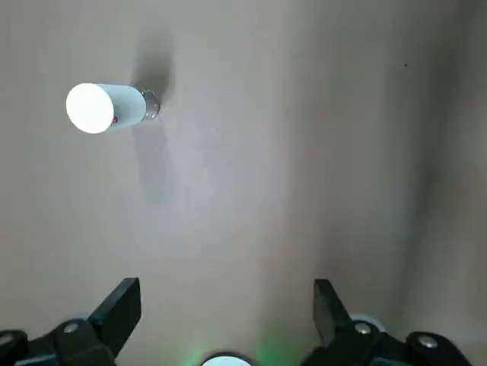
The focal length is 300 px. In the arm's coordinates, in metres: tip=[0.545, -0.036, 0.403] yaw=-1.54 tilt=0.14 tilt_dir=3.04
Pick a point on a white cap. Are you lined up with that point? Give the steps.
White cap: at (88, 103)
Going straight down, the gripper lands at: (248, 156)
Offset right in the image ≈ -0.188 m
Offset up in the image ≈ 0.096 m
Image right, in the arm's axes = (cos(yaw), sin(yaw)) = (cos(-1.54), sin(-1.54)) = (0.031, -1.000)
Image up, in the arm's axes = (-sin(yaw), cos(yaw)) = (1.000, 0.031)
Move = offset right · image right + offset up · image up = -0.188 · (0.031, -1.000) + 0.096 · (1.000, 0.031) = (0.090, 0.191) m
Goal = tip + move = (0.545, -0.036) + (0.090, 0.191) = (0.635, 0.155) m
Distance to move = √(0.090² + 0.191²) = 0.211 m
Lined up (within 0.02 m)? 0.211 ≥ 0.02, so no
